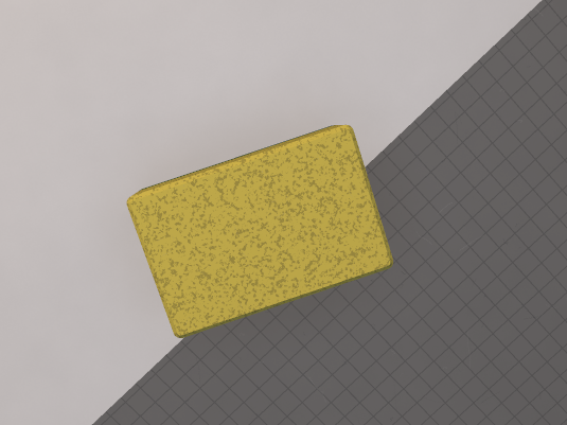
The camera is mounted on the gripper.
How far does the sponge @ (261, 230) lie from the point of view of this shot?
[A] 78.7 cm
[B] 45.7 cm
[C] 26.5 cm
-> C
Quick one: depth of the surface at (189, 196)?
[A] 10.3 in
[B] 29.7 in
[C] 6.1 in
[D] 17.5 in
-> A
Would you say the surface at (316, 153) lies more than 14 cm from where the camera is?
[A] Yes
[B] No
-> A
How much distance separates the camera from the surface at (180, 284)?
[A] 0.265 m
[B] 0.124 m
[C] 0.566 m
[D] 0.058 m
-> A
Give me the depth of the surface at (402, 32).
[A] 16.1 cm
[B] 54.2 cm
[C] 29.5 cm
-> C
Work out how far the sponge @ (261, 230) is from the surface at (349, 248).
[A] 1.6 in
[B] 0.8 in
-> A
